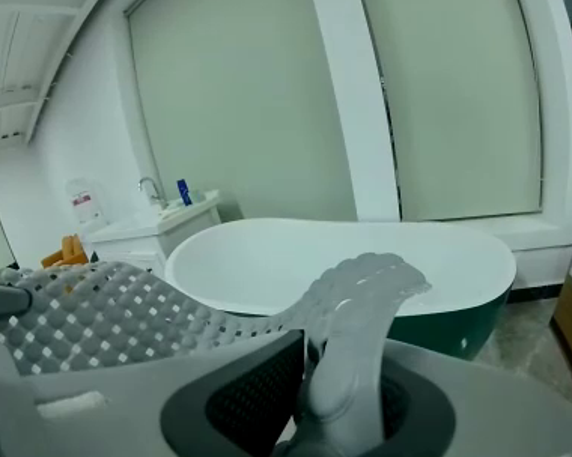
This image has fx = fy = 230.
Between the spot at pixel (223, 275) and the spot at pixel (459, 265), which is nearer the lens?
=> spot at pixel (459, 265)
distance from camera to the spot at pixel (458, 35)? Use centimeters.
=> 63.8
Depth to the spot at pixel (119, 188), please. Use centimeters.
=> 179.6
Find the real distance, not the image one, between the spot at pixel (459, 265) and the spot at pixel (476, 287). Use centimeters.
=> 11.5
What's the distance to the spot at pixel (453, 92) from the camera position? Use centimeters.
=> 75.5
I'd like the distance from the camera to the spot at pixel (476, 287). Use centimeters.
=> 63.5
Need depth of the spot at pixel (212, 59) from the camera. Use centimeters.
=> 119.9
